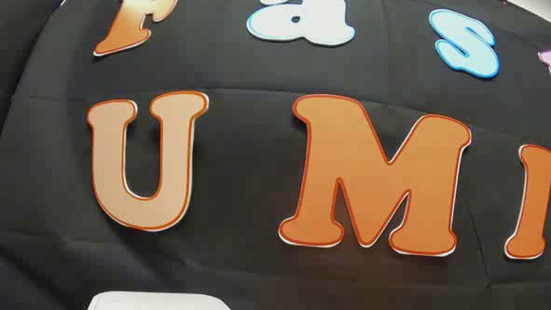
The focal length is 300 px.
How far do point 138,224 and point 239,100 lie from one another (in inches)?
14.11

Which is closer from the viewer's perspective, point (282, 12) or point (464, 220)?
point (464, 220)

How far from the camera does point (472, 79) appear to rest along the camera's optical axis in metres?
0.562

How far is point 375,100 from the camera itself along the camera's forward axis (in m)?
0.570

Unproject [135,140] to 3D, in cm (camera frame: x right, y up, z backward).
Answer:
(-29.9, 4.9, -59.9)

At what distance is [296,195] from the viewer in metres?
0.550

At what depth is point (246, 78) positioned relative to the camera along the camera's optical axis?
597 mm

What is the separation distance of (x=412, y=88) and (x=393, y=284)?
459 mm

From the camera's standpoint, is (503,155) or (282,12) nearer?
(503,155)

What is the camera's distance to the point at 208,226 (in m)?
0.558

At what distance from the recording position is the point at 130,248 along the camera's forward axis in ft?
1.875

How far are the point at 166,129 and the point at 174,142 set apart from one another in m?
0.037

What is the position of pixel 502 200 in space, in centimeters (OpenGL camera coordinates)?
(49.8, -7.8, -50.9)

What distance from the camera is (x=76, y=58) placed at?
0.660 m

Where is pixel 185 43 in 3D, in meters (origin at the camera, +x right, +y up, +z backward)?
(-0.199, 0.305, -0.631)

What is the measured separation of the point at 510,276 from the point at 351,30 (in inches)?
28.75

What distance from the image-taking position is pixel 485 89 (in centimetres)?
55.4

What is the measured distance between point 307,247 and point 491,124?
1.685 feet

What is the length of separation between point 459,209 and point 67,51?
3.519 ft

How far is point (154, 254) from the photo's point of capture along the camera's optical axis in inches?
22.19
